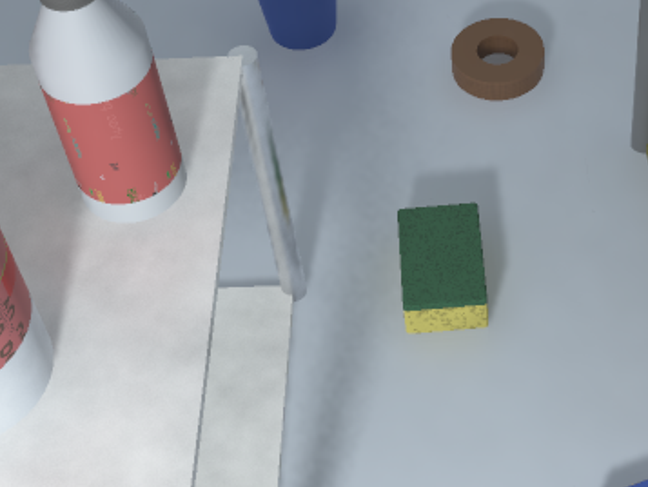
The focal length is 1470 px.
Between the bottle located at (104,91) and the sponge located at (441,268), the more distant from the lens is the sponge.
Between pixel (88,131) and pixel (253,208), the one that lies farther from the camera is pixel (253,208).
Of pixel (42,391) and pixel (461,351), the one nearer the lens is pixel (42,391).
Along the camera's viewing axis, pixel (140,258) is 771 mm out.
